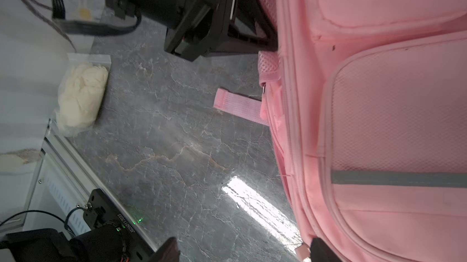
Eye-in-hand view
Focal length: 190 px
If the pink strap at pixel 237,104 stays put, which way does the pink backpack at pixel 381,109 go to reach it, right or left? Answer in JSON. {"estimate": "left"}
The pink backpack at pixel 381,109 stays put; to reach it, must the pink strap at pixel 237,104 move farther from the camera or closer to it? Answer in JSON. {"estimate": "closer"}
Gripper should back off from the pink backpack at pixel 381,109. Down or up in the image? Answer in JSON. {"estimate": "down"}
